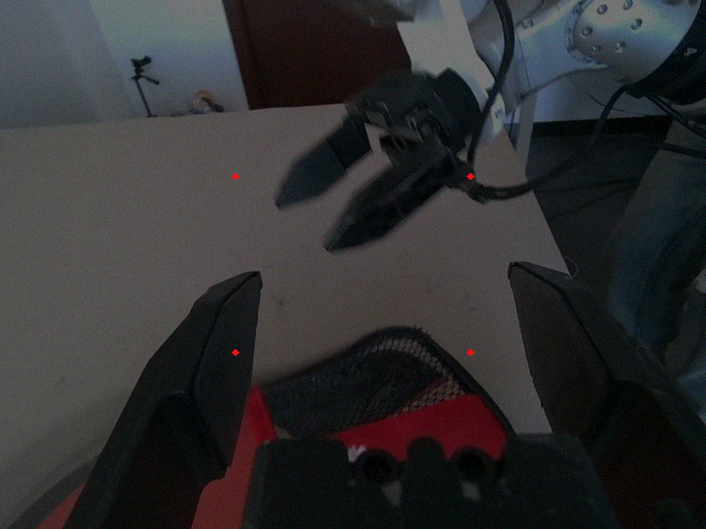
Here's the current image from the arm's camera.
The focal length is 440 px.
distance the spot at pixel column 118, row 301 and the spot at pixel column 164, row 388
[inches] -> 12.7 inches
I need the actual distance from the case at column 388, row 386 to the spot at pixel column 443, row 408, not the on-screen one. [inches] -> 1.4 inches
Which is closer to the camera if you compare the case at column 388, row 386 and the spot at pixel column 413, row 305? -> the case at column 388, row 386
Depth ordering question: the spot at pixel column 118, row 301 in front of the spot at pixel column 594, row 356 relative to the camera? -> nope
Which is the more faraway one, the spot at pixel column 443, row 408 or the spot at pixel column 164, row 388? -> the spot at pixel column 443, row 408
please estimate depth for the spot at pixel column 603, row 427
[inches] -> 3.0 inches
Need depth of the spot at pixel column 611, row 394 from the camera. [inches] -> 2.9 inches
